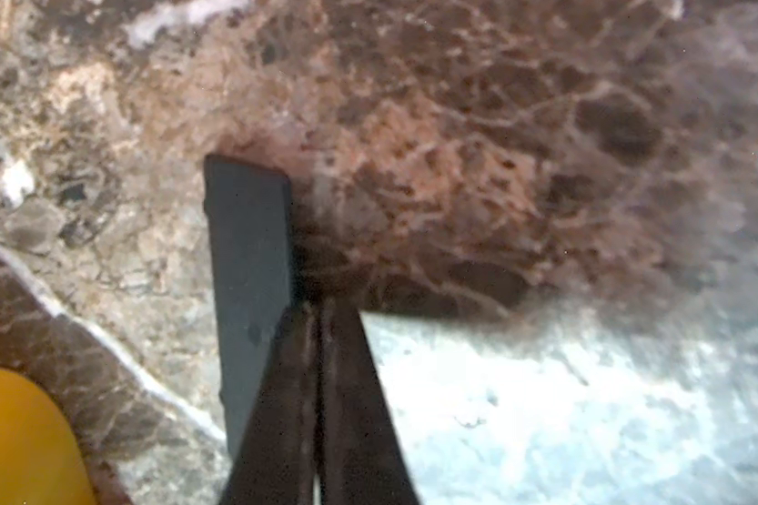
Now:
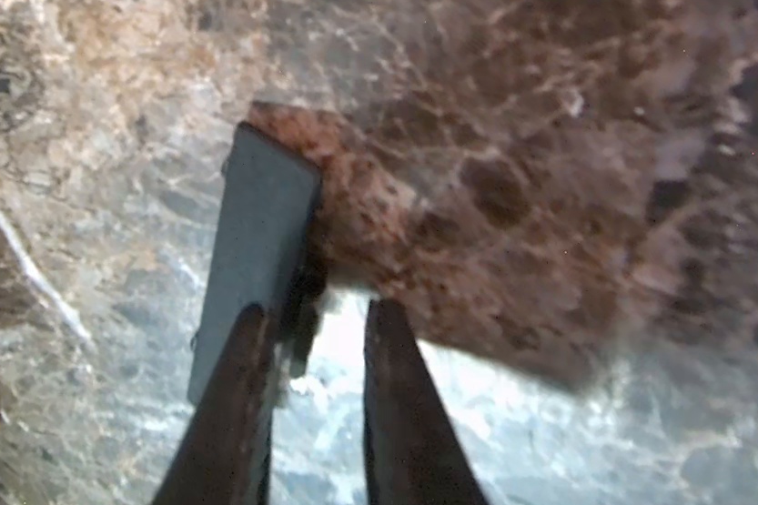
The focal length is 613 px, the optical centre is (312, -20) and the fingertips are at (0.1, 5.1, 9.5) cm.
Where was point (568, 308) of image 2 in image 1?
[735, 229]
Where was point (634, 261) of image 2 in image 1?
out of view
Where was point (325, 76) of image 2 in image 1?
[406, 68]
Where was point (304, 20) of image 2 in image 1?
[369, 17]
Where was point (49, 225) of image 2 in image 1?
[157, 326]
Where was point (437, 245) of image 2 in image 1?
[573, 207]
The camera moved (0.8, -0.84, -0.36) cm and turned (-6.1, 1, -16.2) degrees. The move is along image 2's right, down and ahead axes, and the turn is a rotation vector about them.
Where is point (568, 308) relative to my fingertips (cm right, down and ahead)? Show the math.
Same point in image 1: (735, 229)
Lens distortion: small, but non-square pixels can throw off triangulation
Estimated depth ≈ 9.0 cm
Right of the camera ≈ 3.7 cm
Down from the camera ≈ 4.5 cm
From the fingertips = (right, down, depth) - fingertips = (3.7, 4.5, 9.0) - (0.1, 5.1, 9.5) = (3.6, -0.6, -0.5) cm
Between the fingers? maybe
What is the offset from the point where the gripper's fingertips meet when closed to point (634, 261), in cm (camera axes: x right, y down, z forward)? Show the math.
Same point in image 1: out of view, so can't triangulate
Estimated depth ≈ 8.5 cm
Right of the camera ≈ 4.5 cm
Down from the camera ≈ 3.6 cm
From the fingertips = (right, down, depth) - fingertips = (4.5, 3.6, 8.5) - (0.1, 5.1, 9.5) = (4.4, -1.5, -1.0) cm
Between the fingers? maybe
